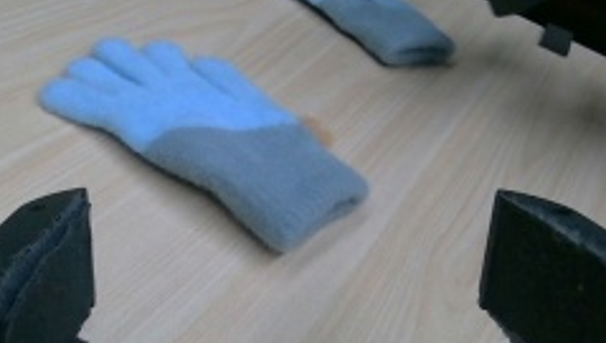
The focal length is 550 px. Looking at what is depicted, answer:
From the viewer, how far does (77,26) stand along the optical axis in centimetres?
26.1

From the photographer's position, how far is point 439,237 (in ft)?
0.749

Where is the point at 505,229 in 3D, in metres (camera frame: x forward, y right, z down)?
(0.096, 0.033, 0.010)

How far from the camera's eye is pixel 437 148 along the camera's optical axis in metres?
0.276

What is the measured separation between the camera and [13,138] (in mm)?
195

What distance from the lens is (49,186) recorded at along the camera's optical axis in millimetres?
184

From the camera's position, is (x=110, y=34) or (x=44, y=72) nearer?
(x=44, y=72)

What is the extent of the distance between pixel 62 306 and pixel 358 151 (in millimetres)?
190

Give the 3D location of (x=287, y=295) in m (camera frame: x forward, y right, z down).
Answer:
(0.183, -0.005, 0.041)

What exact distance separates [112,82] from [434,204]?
14.7 cm

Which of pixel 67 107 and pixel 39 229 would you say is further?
pixel 67 107

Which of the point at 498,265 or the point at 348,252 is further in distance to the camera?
the point at 348,252

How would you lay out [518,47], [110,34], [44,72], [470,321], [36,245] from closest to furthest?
1. [36,245]
2. [470,321]
3. [44,72]
4. [110,34]
5. [518,47]

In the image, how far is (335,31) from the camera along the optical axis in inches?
13.30

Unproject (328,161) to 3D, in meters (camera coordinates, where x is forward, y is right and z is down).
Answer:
(0.220, 0.009, -0.004)

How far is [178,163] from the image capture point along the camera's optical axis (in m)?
0.197

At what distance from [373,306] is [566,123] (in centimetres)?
20.8

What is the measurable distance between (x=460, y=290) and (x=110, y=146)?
143mm

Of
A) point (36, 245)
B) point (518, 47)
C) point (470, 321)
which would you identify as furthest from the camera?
point (518, 47)

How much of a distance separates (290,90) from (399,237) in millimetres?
97

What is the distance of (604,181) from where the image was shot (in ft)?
0.984

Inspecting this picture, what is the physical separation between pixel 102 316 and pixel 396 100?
0.197 meters

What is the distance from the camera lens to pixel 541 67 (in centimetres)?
38.6
